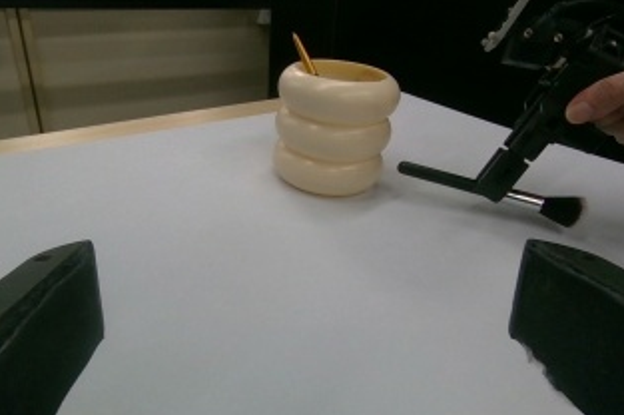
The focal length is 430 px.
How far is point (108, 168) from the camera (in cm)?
39.3
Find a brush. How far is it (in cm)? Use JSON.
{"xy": [561, 210], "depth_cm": 34.0}
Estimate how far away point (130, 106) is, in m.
1.61
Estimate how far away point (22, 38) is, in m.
1.31
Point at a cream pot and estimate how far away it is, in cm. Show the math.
Position in the image: (335, 128)
Edges: (276, 118), (390, 137)
Size in the image = √((390 - 276)² + (137 - 118)²) = 116 px
Physical size ≈ 9.8 cm
Depth = focal length × physical size / size in the image = 430 × 9.8 / 116 = 36.3 cm
